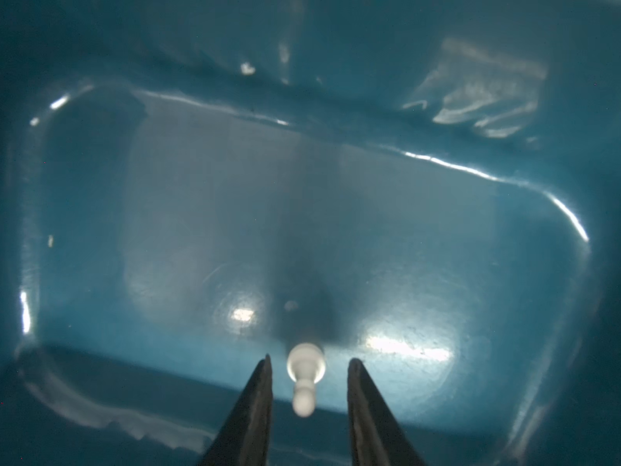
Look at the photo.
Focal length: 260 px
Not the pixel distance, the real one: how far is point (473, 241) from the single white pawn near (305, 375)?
Approx. 8.2 cm
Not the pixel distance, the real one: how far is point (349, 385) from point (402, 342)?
Approx. 3.3 cm
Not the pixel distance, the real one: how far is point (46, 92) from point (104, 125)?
Approx. 1.9 cm
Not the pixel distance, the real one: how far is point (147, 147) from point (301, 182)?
Approx. 6.0 cm
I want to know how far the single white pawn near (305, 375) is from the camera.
Approx. 10.4 cm
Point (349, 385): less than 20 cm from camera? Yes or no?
Yes
